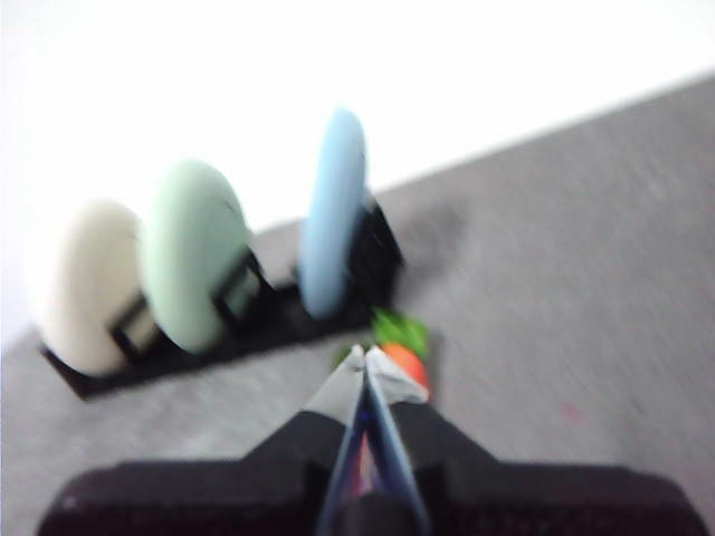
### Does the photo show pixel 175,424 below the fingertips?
yes

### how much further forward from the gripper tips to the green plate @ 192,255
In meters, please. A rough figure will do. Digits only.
0.31

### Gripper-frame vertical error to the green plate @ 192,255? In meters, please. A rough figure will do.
0.08 down

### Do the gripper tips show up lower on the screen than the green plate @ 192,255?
yes

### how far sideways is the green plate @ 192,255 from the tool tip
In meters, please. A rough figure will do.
0.15 left

